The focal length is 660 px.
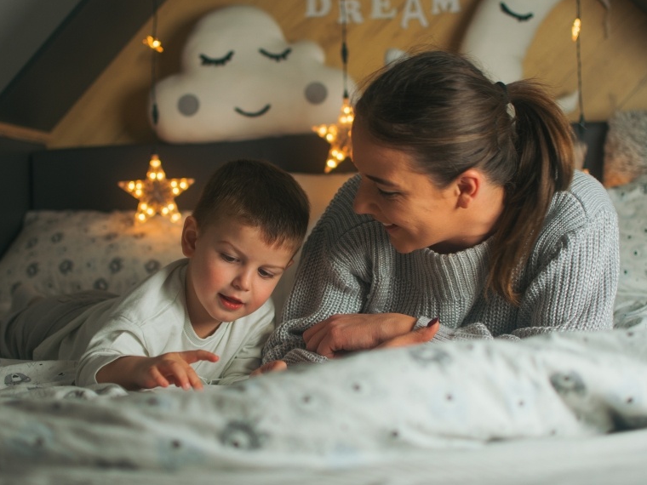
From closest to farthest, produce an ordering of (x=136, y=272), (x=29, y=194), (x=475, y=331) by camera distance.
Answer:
(x=475, y=331) < (x=136, y=272) < (x=29, y=194)

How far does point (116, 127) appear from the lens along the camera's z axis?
253 cm

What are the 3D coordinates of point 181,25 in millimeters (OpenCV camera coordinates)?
(-533, -815, 2471)

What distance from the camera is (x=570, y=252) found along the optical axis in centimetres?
107

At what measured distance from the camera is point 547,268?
108cm

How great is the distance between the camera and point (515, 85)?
1140 millimetres

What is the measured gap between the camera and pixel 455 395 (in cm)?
57

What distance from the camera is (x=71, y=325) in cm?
139

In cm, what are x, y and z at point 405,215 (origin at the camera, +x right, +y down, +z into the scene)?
(13, -4, 107)

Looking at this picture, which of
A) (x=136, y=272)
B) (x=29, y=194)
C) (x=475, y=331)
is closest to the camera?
(x=475, y=331)

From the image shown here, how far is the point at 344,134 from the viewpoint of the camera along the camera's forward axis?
201 centimetres

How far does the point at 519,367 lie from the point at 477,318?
640 millimetres

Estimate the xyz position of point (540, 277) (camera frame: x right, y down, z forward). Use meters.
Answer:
(0.36, 0.06, 1.09)

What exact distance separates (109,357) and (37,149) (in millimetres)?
1671

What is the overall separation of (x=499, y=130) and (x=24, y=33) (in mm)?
2189

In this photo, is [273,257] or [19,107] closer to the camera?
[273,257]

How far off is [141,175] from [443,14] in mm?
1197

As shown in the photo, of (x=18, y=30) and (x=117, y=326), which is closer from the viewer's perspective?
(x=117, y=326)

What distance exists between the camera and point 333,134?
2.03m

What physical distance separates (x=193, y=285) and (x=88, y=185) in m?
1.29

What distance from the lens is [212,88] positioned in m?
2.24

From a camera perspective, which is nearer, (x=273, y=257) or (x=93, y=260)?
(x=273, y=257)

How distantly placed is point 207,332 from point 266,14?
1.41 m
